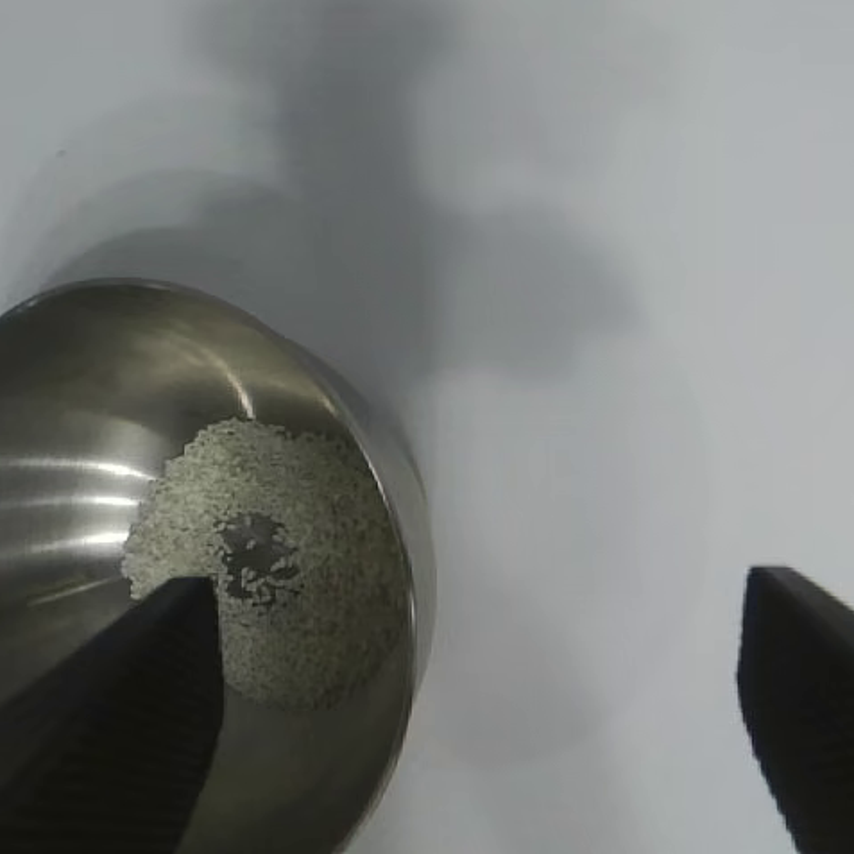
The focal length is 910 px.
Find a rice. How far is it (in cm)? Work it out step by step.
Position in the image: (271, 512)
Opposite edges: (176, 457), (386, 655)
Size in the image = √((386 − 176)² + (655 − 457)²) = 289 px
Physical size ≈ 11.6 cm
Depth = focal length × physical size / size in the image = 910 × 11.6 / 289 = 36.5 cm
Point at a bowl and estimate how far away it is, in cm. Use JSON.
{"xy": [49, 428], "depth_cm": 33.5}
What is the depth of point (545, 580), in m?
0.333
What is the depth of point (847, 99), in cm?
30.3
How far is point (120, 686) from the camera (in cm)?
9.1
